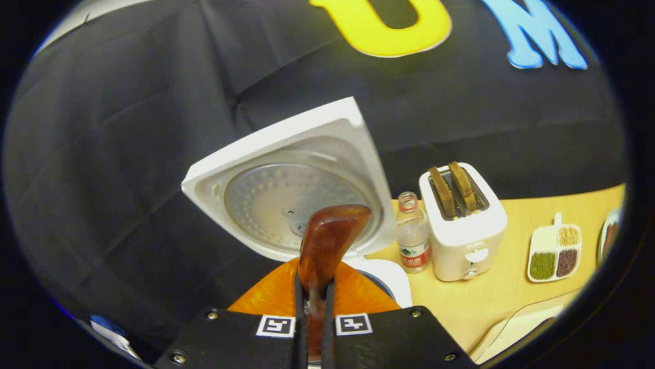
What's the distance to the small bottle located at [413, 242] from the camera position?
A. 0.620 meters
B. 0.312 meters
B.
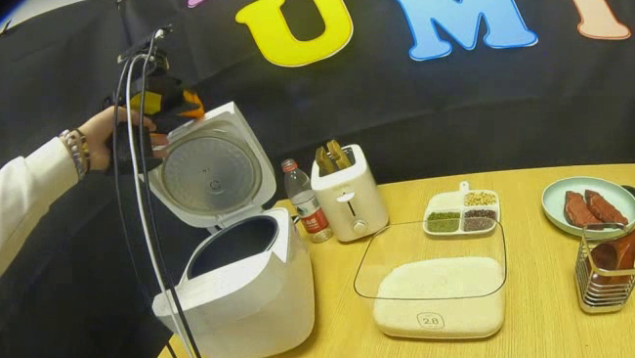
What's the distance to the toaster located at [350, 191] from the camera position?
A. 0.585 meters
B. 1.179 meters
A.
